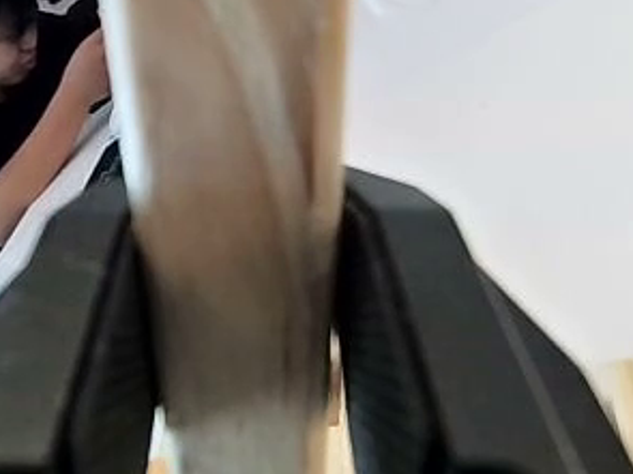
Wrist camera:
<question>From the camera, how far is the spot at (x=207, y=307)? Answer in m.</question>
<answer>Close to 0.077 m.</answer>
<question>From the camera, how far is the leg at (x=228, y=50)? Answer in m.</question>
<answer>Close to 0.064 m.</answer>
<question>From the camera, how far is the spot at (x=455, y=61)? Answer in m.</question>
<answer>Close to 0.462 m.</answer>
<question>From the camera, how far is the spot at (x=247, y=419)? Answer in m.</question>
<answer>Close to 0.087 m.</answer>
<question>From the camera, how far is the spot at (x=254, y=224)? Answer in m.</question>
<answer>Close to 0.072 m.</answer>
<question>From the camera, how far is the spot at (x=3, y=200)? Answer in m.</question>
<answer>Close to 0.902 m.</answer>
